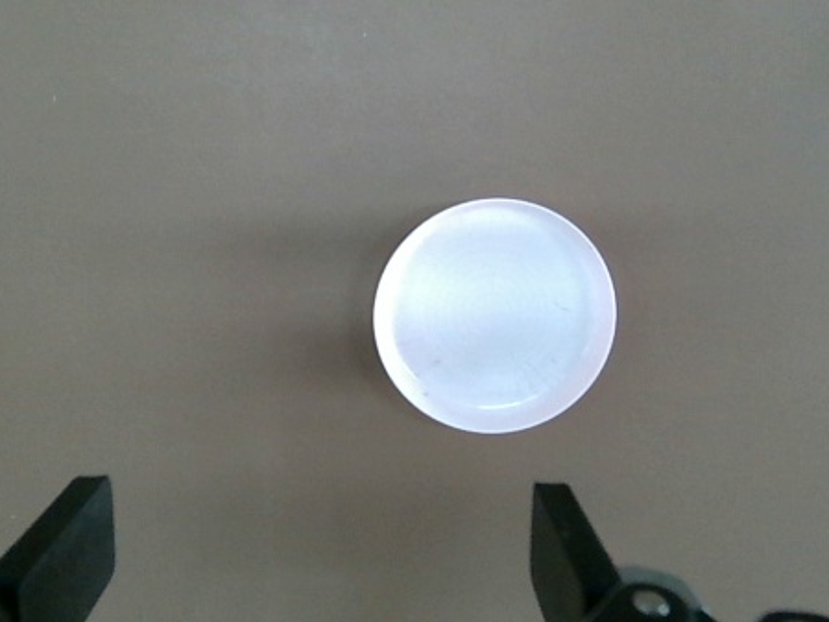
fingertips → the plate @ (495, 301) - 0.41 m
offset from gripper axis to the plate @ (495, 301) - right: 0.11 m, down: 0.04 m
